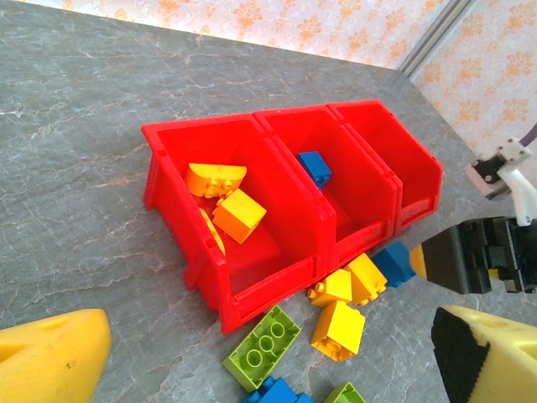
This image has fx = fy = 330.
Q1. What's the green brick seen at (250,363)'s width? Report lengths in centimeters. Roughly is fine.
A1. approximately 3 cm

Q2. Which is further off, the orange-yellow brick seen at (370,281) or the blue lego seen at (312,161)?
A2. the blue lego

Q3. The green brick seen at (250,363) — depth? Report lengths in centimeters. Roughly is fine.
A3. approximately 26 cm

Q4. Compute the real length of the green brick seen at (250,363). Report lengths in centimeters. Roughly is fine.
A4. approximately 7 cm

